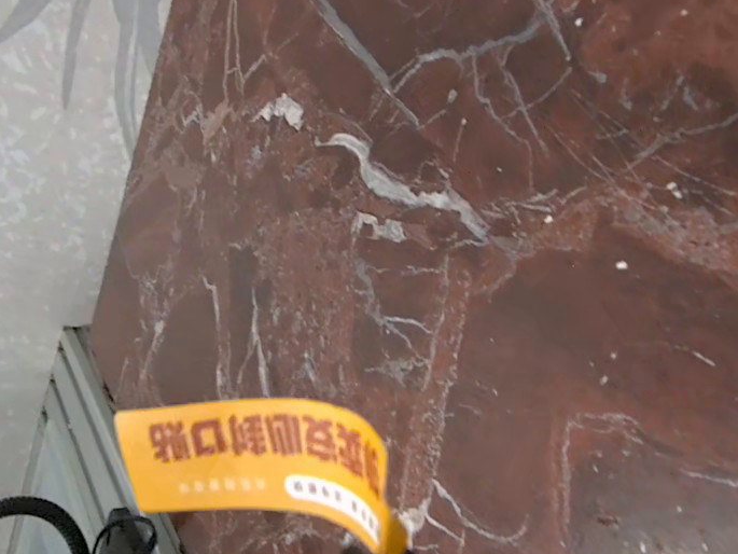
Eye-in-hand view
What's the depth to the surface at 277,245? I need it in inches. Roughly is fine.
15 inches.

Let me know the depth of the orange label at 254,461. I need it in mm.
133 millimetres.

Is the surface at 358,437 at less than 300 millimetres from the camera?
Yep.

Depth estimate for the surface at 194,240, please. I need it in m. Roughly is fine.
0.46 metres.

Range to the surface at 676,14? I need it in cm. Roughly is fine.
21 centimetres.

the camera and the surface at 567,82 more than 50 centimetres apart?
Nope.

